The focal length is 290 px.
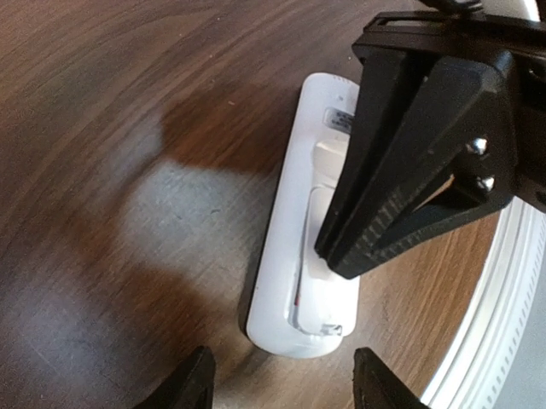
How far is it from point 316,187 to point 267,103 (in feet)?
0.18

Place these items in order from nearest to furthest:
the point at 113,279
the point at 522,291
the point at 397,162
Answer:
the point at 397,162 → the point at 113,279 → the point at 522,291

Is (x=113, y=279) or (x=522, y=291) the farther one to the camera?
(x=522, y=291)

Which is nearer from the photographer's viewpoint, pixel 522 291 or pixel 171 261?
pixel 171 261

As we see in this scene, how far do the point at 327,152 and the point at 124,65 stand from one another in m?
0.11

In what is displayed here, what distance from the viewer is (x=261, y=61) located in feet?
0.47

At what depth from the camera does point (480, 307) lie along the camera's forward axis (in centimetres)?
18.9

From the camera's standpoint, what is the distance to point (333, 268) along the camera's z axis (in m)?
0.10

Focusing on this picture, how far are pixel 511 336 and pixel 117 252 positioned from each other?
1.095 feet

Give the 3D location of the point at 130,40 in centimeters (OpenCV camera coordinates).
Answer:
(-7.8, -9.0, 11.7)

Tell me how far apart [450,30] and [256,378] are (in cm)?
16.1

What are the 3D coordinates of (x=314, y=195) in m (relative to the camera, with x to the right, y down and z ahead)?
(0.014, -0.007, 0.119)

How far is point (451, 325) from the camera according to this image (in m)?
0.17

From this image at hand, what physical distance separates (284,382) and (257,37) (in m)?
0.18

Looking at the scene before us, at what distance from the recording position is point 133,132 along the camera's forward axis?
113 mm

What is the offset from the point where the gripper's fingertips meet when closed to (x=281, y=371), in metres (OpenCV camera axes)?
(-0.001, 0.023, 0.030)

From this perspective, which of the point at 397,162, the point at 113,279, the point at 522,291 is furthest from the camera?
the point at 522,291

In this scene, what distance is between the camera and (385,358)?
0.15 m

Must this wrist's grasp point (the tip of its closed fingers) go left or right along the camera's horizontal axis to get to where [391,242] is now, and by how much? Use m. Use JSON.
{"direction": "right", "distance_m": 0.038}

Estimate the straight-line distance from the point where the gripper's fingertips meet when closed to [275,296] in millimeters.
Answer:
27

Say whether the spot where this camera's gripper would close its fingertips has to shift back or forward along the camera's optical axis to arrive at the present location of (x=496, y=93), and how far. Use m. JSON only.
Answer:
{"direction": "back", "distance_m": 0.037}

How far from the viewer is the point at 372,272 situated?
15.0 centimetres

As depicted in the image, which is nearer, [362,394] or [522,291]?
[362,394]

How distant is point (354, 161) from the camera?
9.3cm

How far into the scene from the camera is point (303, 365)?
12.7 cm

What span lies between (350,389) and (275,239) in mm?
97

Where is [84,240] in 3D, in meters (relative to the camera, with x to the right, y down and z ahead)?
(-0.081, 0.011, 0.100)
